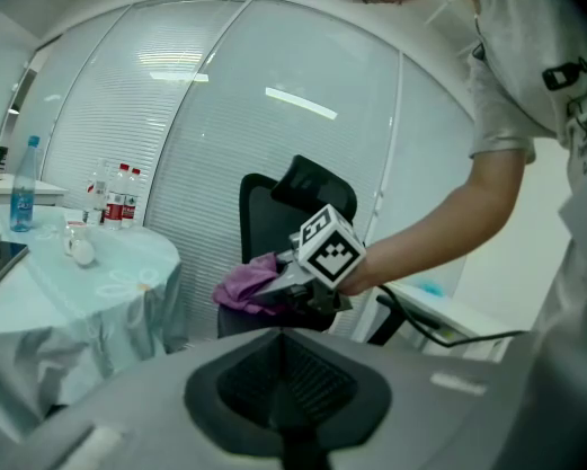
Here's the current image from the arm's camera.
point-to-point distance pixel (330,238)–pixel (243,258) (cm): 36.3
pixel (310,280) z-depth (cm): 20.9
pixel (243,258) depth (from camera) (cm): 49.1
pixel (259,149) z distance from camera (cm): 70.8
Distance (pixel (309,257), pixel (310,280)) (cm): 3.6
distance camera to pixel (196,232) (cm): 66.8
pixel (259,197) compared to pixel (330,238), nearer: pixel (330,238)
